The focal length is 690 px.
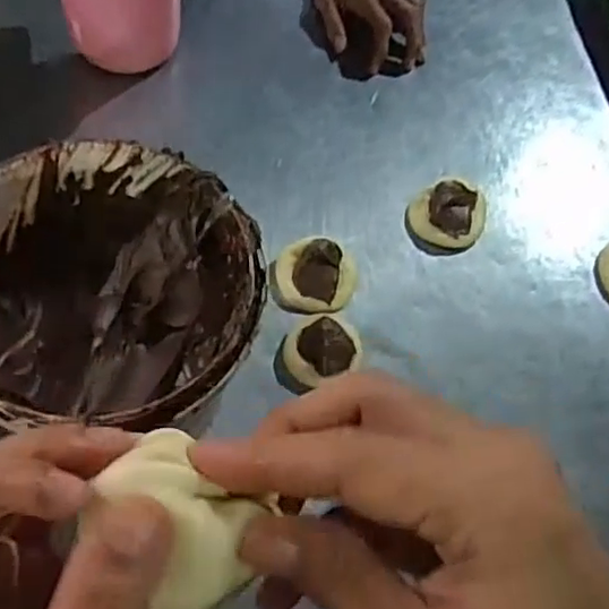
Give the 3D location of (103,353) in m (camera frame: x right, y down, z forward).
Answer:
(-0.155, 0.038, 0.522)

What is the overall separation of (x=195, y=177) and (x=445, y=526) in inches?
15.38

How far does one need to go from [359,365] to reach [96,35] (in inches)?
16.58

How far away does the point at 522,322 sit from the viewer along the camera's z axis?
2.204 ft

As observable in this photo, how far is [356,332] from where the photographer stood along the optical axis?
0.644 meters

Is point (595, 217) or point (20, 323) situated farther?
point (595, 217)

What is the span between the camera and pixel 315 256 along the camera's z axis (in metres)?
0.660

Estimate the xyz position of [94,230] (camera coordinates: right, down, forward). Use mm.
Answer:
(-171, -59, 559)

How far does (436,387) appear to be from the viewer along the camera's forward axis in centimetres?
63.1

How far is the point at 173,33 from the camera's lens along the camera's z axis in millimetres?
746

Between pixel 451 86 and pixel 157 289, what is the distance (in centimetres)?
43.9

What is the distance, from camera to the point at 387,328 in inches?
26.26

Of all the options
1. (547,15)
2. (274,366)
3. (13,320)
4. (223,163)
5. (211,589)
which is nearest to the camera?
(211,589)

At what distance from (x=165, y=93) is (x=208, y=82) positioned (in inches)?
1.91

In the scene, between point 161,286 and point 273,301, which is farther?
point 273,301

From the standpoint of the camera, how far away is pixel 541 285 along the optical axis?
694mm

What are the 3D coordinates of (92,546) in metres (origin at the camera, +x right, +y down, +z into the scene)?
(-0.053, 0.060, 0.163)

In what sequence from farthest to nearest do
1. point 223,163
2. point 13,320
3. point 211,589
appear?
point 223,163 > point 13,320 > point 211,589

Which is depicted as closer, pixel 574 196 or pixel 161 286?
pixel 161 286

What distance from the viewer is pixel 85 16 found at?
69.3 centimetres

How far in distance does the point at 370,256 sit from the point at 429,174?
114 millimetres

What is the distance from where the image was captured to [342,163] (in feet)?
2.427

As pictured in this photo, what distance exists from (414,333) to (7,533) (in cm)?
50.2
